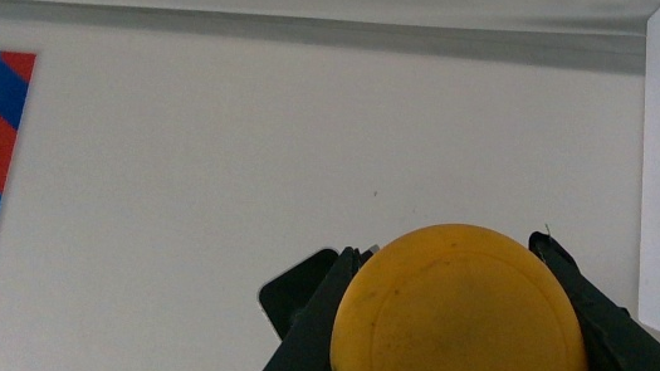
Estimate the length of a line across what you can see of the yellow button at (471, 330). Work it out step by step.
Physical size ~ 3.5 cm
Opposite edges: (333, 330), (578, 330)
Size in the image = 578 - 333 = 245 px
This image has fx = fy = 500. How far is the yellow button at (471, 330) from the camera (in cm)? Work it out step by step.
Depth = focal length * physical size / size in the image = 500 * 3.5 / 245 = 7.1 cm
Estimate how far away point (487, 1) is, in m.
0.76
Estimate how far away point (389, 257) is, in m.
0.07
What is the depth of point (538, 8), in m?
0.77
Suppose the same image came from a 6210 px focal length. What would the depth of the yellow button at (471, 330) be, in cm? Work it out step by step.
Depth = focal length * physical size / size in the image = 6210 * 3.5 / 245 = 88.7 cm
